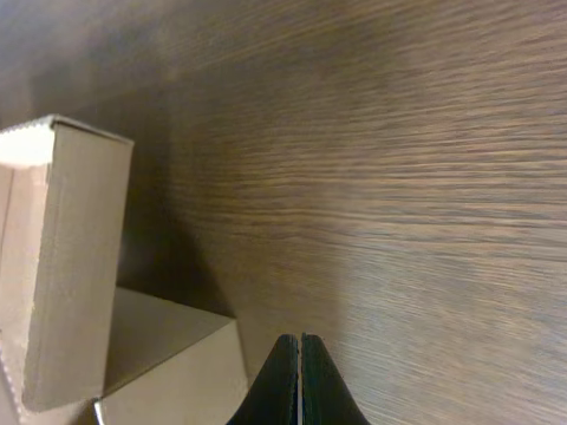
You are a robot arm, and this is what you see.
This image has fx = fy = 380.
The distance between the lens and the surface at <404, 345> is 192 mm.
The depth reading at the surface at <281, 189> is 220 mm.
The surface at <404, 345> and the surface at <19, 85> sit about 471 mm from each other.
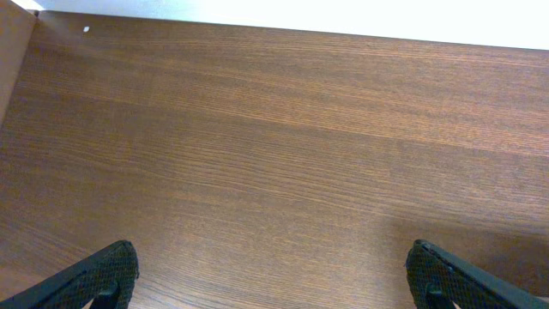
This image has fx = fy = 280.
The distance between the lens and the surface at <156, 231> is 395 mm.
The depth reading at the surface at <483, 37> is 367 mm.
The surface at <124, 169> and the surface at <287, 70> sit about 286 mm from each other.
